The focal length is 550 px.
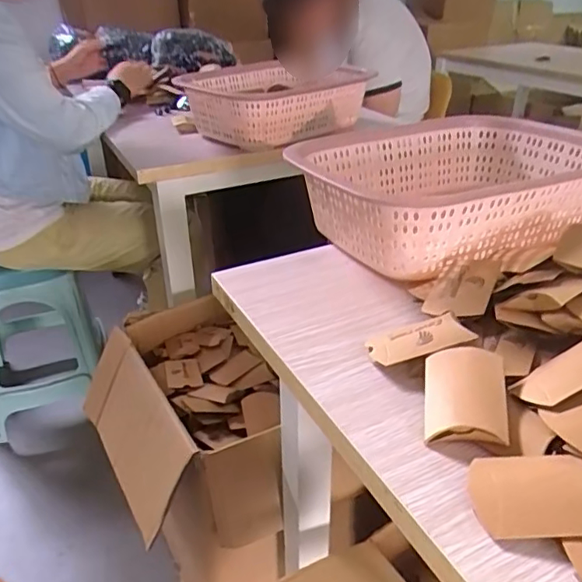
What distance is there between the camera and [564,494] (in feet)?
1.084

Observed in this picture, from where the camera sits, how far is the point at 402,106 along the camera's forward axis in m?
1.586

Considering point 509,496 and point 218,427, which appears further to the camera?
point 218,427

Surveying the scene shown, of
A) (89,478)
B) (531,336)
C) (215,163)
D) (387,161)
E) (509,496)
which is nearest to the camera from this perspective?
(509,496)

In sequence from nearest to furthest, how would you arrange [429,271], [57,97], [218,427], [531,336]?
[531,336] < [429,271] < [218,427] < [57,97]

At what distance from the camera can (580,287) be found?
0.467 m

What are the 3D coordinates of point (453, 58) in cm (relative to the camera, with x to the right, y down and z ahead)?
(75.9, -108.6, 256.1)

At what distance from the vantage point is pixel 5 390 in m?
1.491

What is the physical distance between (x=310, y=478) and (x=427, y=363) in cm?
31.4

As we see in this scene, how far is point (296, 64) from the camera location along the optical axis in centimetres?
157.5

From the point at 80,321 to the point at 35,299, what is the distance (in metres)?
0.139

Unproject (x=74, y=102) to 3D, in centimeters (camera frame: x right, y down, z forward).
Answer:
(-51.0, -44.4, 128.7)

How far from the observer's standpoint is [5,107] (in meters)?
1.145

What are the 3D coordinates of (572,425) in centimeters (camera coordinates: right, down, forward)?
(18.8, 9.0, 36.7)

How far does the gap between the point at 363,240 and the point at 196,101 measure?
2.581 feet

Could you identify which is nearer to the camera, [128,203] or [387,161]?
[387,161]

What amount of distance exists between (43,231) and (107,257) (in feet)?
0.560

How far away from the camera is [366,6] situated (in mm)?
1376

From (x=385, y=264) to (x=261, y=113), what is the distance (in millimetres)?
521

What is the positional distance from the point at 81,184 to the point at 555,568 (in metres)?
1.324

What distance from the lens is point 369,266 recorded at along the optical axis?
1.989ft

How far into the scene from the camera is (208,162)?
1022 mm

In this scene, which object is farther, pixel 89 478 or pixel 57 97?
pixel 89 478
